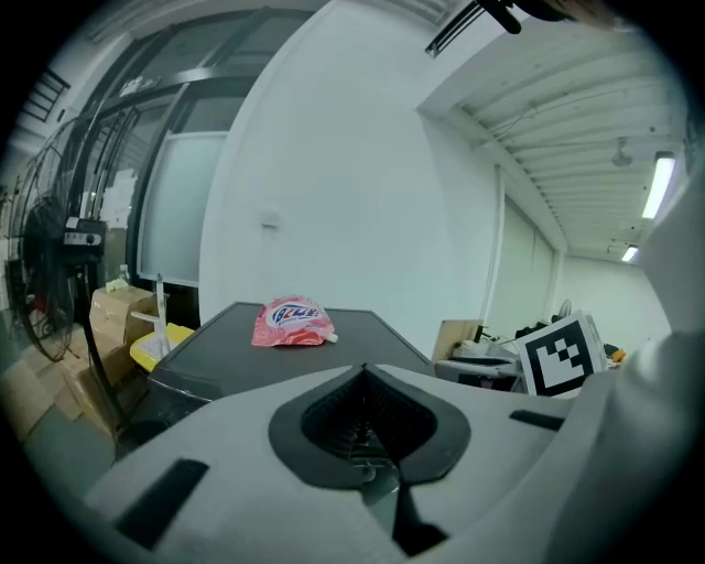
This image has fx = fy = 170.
[request] Is the gap between the camera and the surface at (x=386, y=268) smaller than 0.44 m?
[reply] No
[request] Has the surface at (x=345, y=159) got more than 0.4 m of space between it and the camera?
[reply] Yes
[request] The surface at (x=219, y=268) is how far from the camera?
[reply] Approximately 0.75 m
